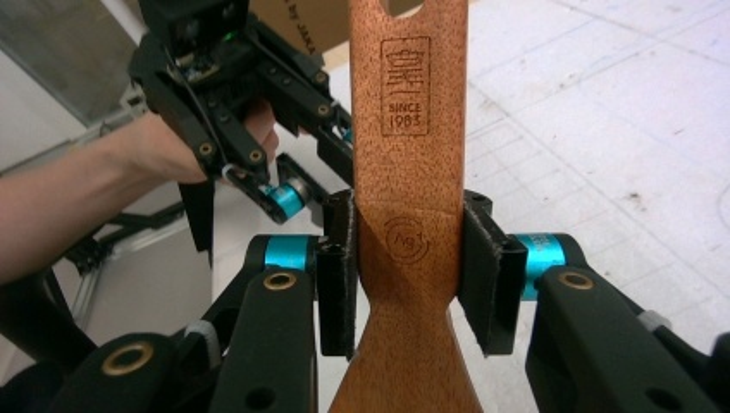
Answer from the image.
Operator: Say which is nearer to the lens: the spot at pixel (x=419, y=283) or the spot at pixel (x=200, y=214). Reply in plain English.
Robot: The spot at pixel (x=419, y=283) is the nearer one.
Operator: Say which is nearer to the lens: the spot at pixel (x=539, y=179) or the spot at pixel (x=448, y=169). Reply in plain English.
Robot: The spot at pixel (x=448, y=169) is the nearer one.
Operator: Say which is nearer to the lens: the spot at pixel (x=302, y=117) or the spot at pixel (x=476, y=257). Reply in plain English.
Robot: The spot at pixel (x=476, y=257) is the nearer one.
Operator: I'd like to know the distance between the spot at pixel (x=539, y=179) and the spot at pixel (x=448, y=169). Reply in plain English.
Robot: My estimate is 17.2 cm.
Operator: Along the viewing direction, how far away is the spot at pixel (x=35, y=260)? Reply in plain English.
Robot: It's 31.9 cm away.
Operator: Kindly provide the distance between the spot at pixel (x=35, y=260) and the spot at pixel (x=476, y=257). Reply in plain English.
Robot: Approximately 39.1 cm.
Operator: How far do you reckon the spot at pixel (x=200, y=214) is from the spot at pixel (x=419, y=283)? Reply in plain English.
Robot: That's roughly 30.9 cm.
